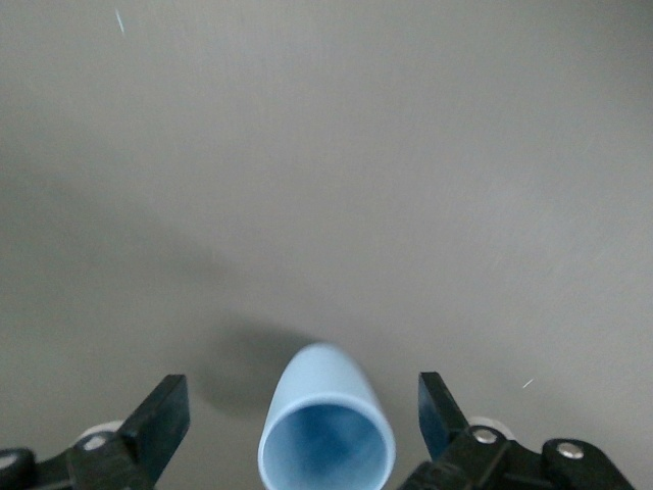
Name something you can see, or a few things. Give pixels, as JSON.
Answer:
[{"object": "cup", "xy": [324, 429]}]

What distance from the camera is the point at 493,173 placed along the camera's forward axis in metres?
0.313

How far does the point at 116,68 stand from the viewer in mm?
282

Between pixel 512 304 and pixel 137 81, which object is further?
pixel 512 304

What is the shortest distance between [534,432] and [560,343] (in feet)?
0.283

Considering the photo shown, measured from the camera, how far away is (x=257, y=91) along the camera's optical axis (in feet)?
0.957

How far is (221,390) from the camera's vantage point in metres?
0.329

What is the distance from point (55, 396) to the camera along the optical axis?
0.320m

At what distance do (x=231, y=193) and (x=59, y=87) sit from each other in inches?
5.57

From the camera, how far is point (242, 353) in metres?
0.325

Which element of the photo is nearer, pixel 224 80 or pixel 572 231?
pixel 224 80

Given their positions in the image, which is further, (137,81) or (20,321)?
(20,321)

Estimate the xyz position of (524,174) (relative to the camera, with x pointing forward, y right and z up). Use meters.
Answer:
(0.315, 0.156, 0.060)

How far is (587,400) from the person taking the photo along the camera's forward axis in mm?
353

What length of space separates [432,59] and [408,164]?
0.079 m

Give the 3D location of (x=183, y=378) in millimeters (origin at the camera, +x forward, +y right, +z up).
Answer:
(148, -55, -49)

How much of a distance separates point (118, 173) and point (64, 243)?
69 mm

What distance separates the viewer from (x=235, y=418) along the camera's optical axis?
0.334 metres
